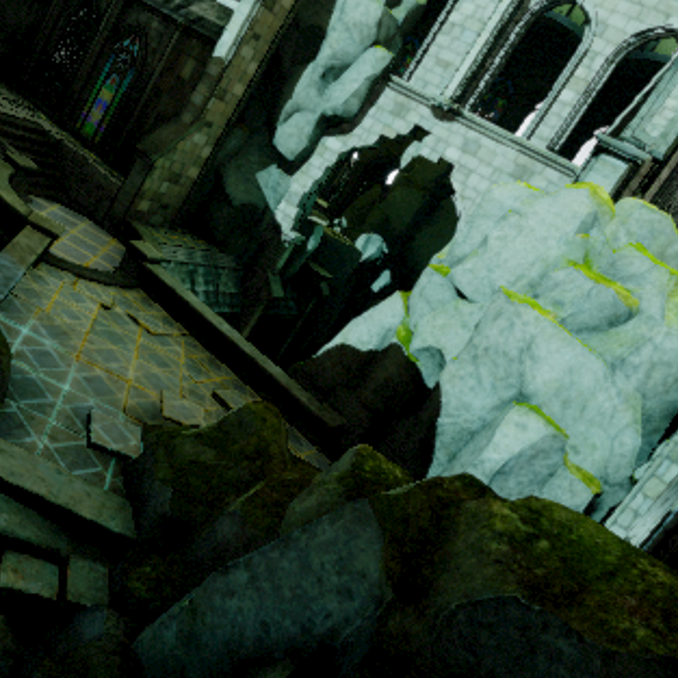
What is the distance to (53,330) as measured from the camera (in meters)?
14.2

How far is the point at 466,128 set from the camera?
22875mm

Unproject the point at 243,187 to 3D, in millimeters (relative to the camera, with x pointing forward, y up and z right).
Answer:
(24758, 5567, -3529)

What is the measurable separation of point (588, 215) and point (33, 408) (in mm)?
12329

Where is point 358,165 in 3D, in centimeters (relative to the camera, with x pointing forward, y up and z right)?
(4166, 1049, 101)

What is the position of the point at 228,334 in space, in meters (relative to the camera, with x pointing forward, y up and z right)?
(18.39, 0.15, -3.00)

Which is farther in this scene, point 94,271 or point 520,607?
point 94,271

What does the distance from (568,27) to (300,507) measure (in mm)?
32086

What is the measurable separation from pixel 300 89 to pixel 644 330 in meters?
14.1

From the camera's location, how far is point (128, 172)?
71.7 feet

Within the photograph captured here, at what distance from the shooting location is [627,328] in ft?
49.6

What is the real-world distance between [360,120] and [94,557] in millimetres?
18331

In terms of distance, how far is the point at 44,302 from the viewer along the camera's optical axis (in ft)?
49.3

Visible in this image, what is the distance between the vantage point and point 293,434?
17354mm

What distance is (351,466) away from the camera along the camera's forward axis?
31.7 feet

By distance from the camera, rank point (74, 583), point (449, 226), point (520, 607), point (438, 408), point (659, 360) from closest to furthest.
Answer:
point (520, 607), point (74, 583), point (659, 360), point (438, 408), point (449, 226)

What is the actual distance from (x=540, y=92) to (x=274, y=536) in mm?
34339

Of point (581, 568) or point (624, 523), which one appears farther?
point (624, 523)

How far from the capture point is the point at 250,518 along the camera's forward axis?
9401mm

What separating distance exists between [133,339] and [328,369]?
525 cm

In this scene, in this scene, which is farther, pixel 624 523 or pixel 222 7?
pixel 222 7

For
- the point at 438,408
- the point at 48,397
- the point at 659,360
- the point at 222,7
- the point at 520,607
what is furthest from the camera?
the point at 222,7

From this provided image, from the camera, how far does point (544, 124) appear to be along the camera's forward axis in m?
22.3
